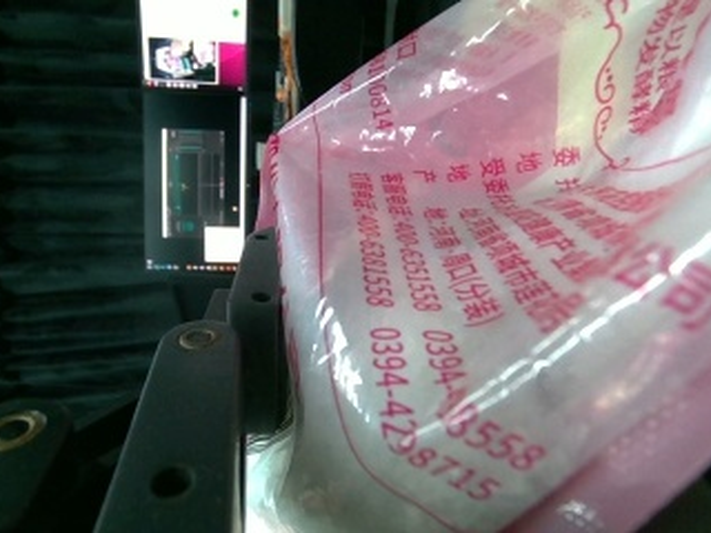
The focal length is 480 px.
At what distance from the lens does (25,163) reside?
2.03 meters

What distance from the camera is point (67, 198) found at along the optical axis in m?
2.08

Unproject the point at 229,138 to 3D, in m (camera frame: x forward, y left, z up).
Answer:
(1.874, 0.499, 0.506)

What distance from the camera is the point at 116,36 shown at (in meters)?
1.99

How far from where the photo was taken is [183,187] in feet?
6.16

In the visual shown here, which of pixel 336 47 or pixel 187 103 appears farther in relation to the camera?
pixel 187 103

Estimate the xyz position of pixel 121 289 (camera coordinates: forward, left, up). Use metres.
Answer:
(2.194, 1.111, -0.111)

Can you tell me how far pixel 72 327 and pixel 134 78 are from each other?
1.19 meters

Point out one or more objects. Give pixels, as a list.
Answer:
- bag (529, 276)

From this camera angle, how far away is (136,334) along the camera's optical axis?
7.354 feet

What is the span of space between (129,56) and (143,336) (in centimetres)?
127.5

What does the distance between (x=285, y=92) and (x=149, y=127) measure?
25.67 inches

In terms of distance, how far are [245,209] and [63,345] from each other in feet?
3.84

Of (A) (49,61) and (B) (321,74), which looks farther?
(A) (49,61)

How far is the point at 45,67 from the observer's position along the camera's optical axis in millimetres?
1970

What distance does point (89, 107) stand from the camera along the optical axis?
6.649 feet

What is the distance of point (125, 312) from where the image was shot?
2.22m

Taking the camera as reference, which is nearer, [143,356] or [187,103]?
[187,103]
